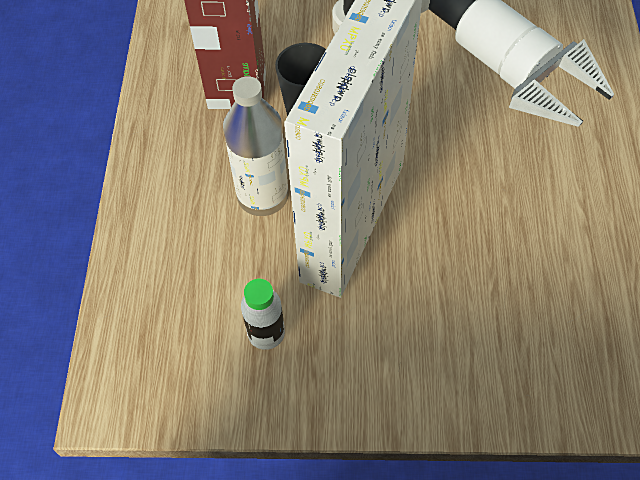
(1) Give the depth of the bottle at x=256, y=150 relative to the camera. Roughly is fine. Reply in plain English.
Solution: The distance from the camera to the bottle at x=256, y=150 is 87 cm.
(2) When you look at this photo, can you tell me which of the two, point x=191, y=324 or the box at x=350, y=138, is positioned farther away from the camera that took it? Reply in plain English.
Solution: As for point x=191, y=324 and the box at x=350, y=138, the farther away is point x=191, y=324.
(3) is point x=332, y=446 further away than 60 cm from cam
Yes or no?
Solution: yes
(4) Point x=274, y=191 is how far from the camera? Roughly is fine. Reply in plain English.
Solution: The range from the camera to point x=274, y=191 is 95 cm.
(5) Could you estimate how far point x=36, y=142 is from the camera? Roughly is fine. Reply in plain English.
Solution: Point x=36, y=142 appears at a camera distance of 209 cm.
